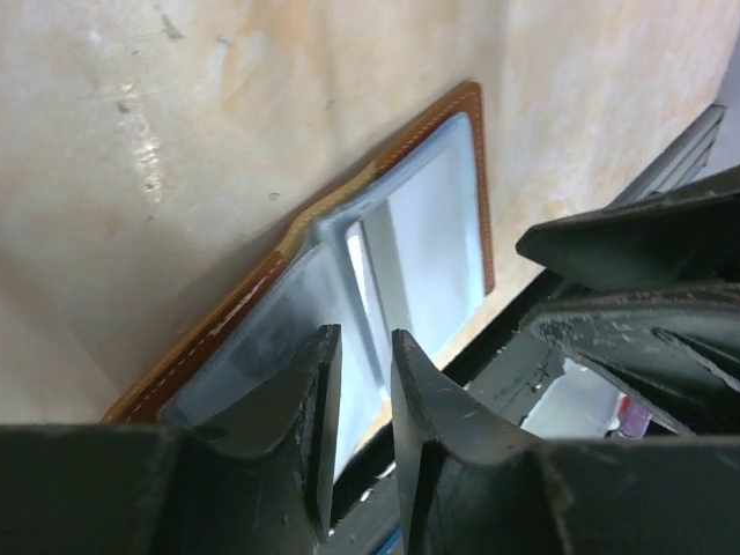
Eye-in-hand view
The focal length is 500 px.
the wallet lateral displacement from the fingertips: 0.5 inches left
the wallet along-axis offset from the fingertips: 0.3 inches
